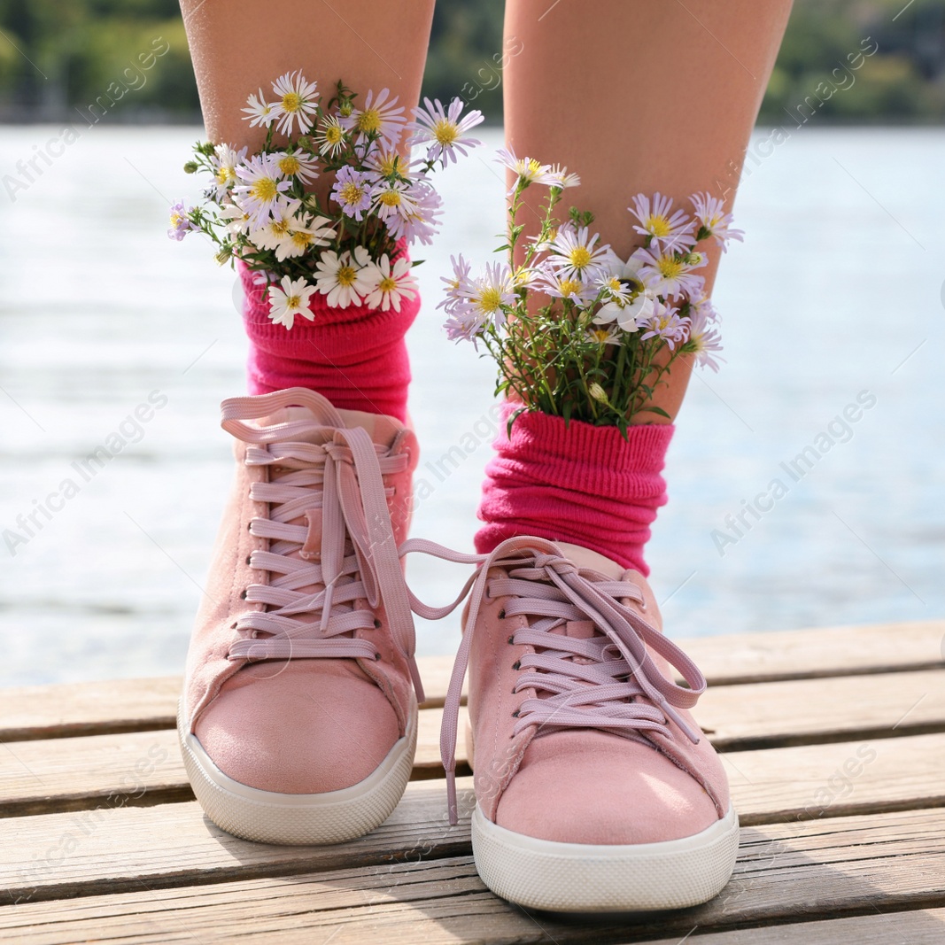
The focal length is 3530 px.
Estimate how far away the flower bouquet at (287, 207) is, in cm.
146.8
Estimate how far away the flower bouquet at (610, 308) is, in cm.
145.5
